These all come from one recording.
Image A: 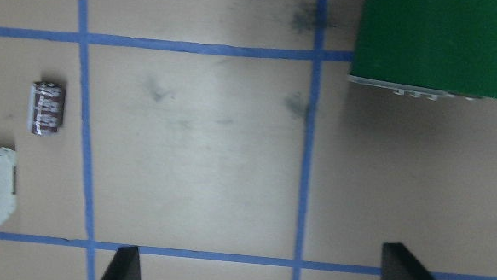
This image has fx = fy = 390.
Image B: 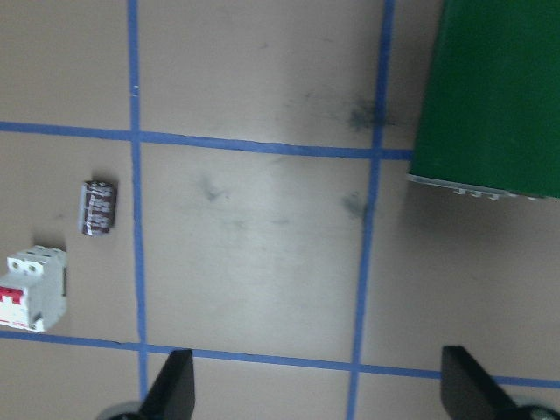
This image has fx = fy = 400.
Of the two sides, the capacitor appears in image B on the left.
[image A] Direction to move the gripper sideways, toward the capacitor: left.
